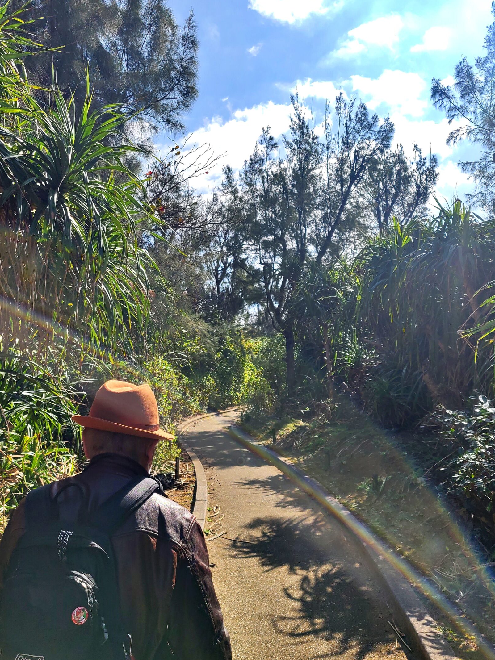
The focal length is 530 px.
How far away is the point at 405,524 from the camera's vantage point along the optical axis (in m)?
5.64

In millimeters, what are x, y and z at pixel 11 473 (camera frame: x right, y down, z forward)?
(-1930, 1175, 4297)

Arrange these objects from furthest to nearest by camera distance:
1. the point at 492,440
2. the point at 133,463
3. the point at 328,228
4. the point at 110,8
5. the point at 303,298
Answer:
1. the point at 328,228
2. the point at 303,298
3. the point at 110,8
4. the point at 492,440
5. the point at 133,463

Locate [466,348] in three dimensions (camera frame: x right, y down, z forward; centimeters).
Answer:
(271, 24, 667)

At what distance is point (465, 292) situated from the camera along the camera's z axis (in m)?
6.61

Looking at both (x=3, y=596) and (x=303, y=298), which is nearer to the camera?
(x=3, y=596)

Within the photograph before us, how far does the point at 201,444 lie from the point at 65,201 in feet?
30.0

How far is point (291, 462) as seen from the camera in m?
9.69

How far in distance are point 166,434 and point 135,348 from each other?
6041 mm

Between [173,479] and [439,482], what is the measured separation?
3.82 metres

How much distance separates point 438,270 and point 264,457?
5.74 meters

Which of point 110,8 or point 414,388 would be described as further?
point 110,8

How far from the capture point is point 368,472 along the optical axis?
7631 millimetres

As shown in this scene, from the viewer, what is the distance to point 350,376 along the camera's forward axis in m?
11.2

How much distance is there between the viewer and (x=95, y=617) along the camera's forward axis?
126 cm

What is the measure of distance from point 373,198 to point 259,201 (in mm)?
5054

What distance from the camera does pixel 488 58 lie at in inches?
565

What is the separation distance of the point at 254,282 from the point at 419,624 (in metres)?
16.6

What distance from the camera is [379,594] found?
4.49 metres

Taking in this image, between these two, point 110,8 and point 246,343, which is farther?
point 246,343

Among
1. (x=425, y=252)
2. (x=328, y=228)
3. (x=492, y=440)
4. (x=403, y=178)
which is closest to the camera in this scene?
(x=492, y=440)

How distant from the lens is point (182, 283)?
43.0ft

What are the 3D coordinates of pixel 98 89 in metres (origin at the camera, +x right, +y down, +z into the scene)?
(-2.77, -4.47, 9.79)
